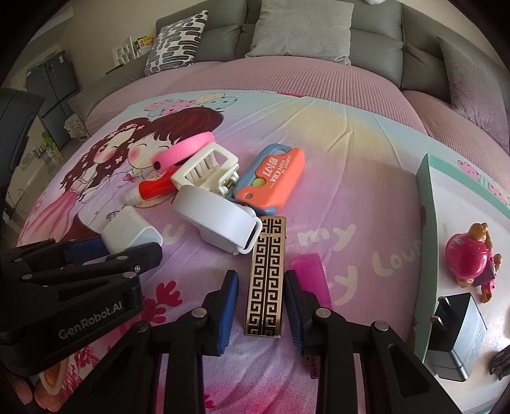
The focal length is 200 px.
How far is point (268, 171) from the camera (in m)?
0.148
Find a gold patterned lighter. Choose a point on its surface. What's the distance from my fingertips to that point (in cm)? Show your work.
Where the fingertips would meet: pixel (260, 279), depth ~ 12.9 cm
Gold patterned lighter: pixel (266, 278), depth ~ 11.1 cm
Forward = object depth - fingertip depth = 11.1 - 12.9 = -1.8 cm
Right of the fingertips ~ 0.4 cm
Down from the fingertips ~ -0.6 cm
Total distance = sqrt(forward**2 + right**2 + down**2) = sqrt((-1.8)**2 + 0.4**2 + (-0.6)**2) = 1.9 cm
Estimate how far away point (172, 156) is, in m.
0.153
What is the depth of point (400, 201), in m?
0.141
